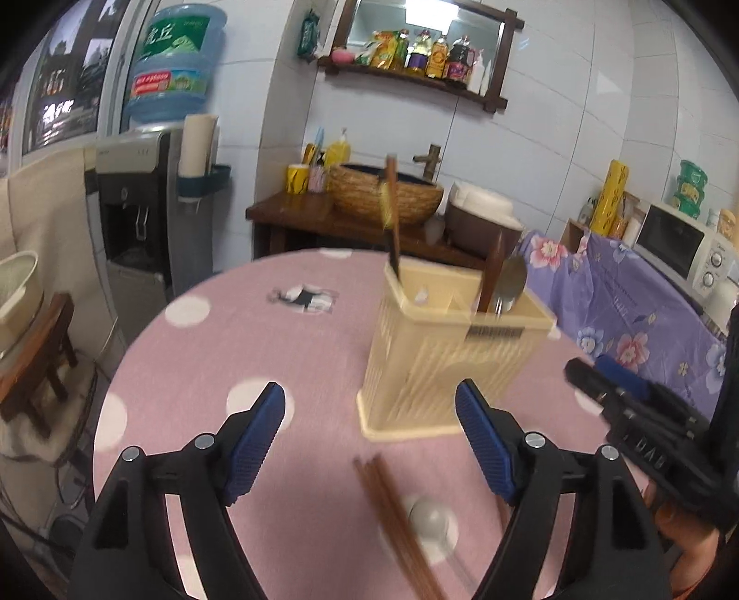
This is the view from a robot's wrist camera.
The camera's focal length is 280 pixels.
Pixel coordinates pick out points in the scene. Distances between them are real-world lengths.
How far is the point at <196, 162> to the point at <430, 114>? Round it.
approx 0.89 meters
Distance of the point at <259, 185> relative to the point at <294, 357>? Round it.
roughly 0.72 meters
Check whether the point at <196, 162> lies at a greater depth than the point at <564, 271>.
No.
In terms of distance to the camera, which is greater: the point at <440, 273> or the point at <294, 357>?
the point at <294, 357>
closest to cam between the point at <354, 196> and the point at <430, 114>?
That's the point at <354, 196>.
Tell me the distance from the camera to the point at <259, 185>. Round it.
Somewhere near 0.81 meters.
